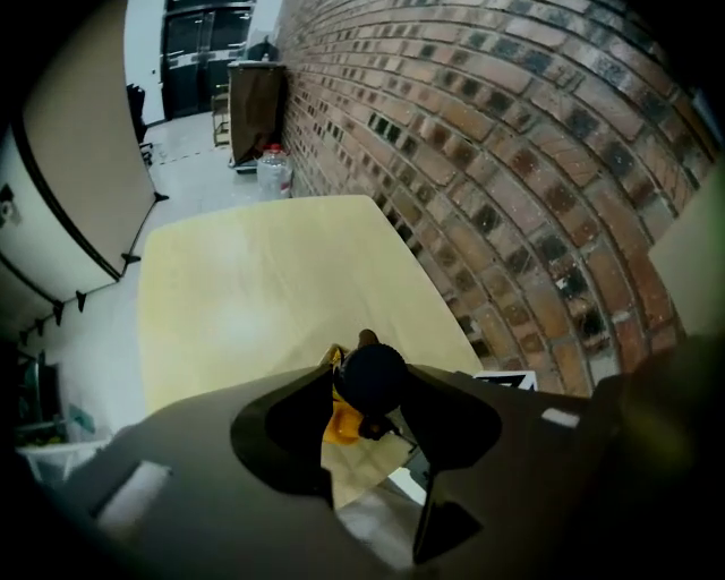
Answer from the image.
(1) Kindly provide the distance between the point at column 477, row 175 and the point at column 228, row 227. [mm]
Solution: ~512 mm
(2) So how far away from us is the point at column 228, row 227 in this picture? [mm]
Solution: ~298 mm
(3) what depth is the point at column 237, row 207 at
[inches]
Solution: ~12.9 in
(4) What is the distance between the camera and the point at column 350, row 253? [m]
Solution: ~0.375 m
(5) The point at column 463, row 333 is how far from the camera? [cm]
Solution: ~38.1 cm
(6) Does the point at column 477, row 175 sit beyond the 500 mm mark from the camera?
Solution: no
